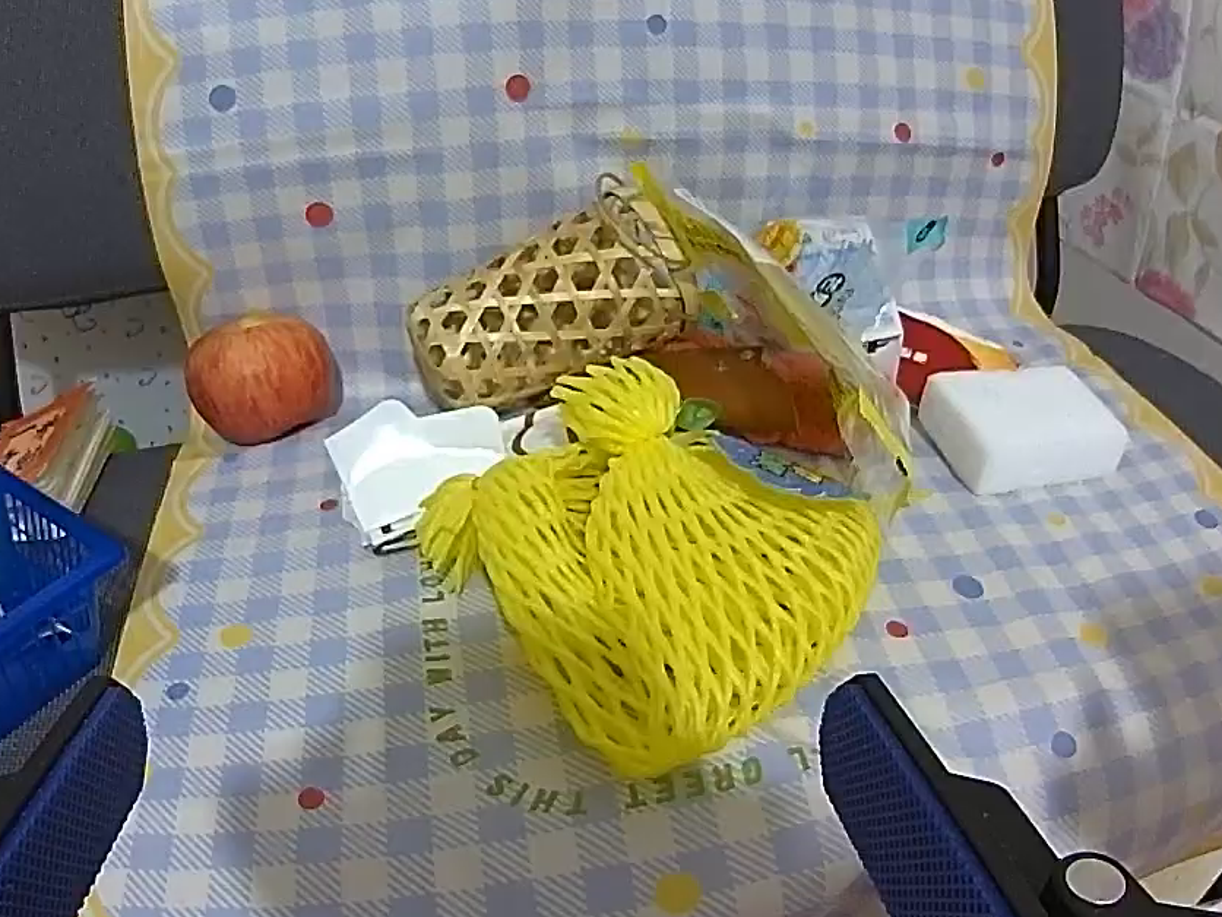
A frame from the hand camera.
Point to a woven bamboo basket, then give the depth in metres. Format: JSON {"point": [544, 326], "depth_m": 0.44}
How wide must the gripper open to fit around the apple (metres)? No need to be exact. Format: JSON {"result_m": 0.08}
